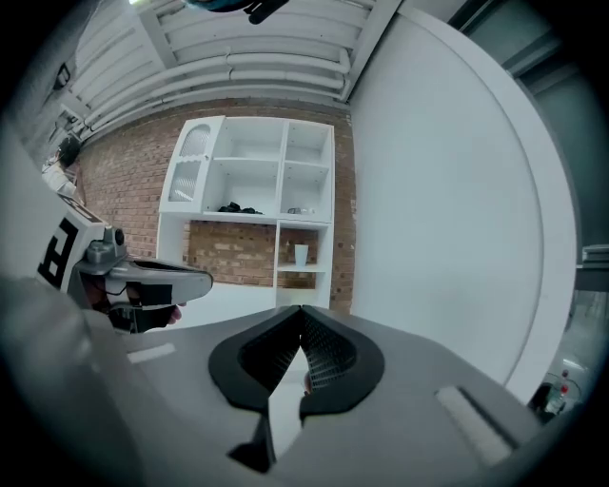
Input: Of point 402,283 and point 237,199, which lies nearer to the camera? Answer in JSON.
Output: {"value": "point 402,283"}
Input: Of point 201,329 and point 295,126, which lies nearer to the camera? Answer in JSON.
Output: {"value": "point 201,329"}
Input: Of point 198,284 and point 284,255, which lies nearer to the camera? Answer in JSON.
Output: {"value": "point 198,284"}
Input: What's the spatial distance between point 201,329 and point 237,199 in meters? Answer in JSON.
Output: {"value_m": 1.017}
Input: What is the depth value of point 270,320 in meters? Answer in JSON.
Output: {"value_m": 0.084}
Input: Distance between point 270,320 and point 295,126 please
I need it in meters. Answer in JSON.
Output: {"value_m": 1.044}
